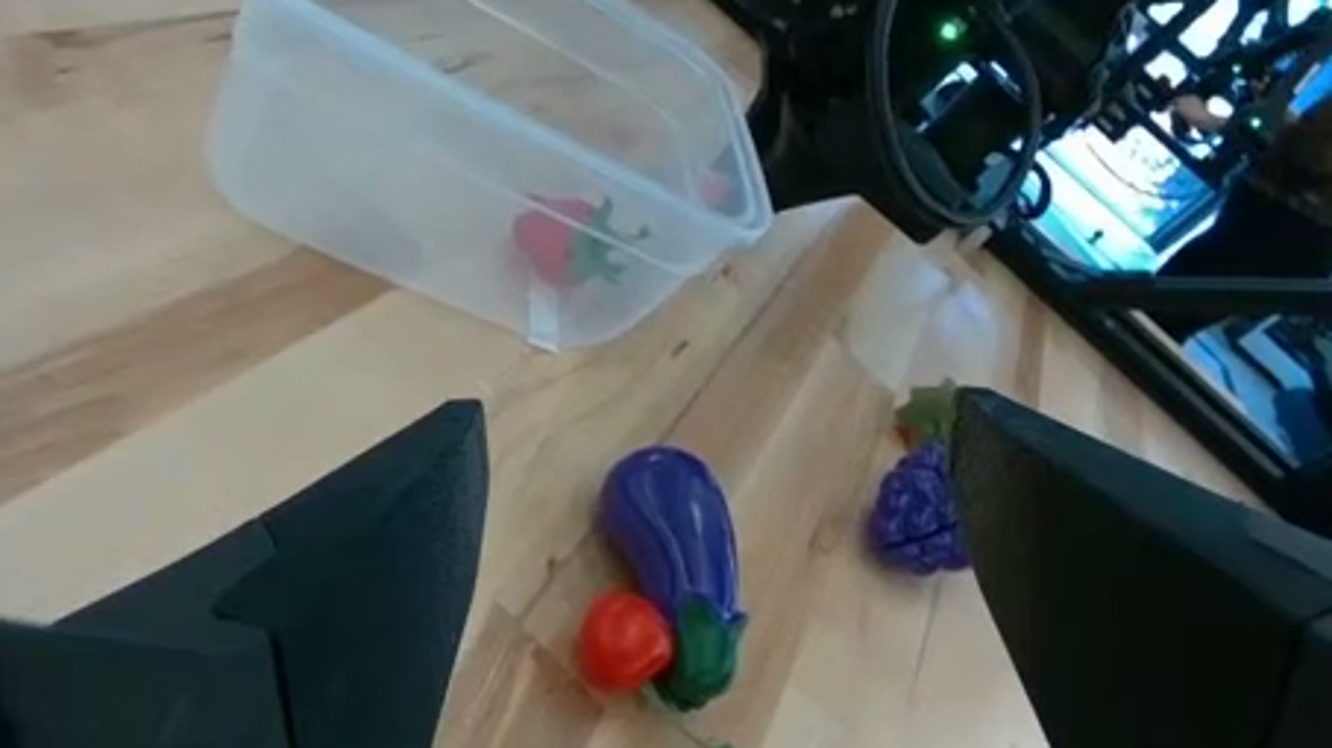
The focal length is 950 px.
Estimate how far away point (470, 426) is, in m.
0.098
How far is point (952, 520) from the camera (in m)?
0.356
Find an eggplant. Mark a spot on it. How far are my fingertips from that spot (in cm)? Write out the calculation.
Where the fingertips would meet: pixel (713, 437), depth ≈ 11.0 cm
Eggplant: pixel (664, 520), depth ≈ 27.6 cm
Forward = object depth - fingertip depth = 27.6 - 11.0 = 16.6 cm
Right of the fingertips ≈ 0.1 cm
Down from the fingertips ≈ 5.4 cm
Total distance = √(forward² + right² + down²) = √(16.6² + 0.1² + 5.4²) = 17.5 cm
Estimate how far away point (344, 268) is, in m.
0.301
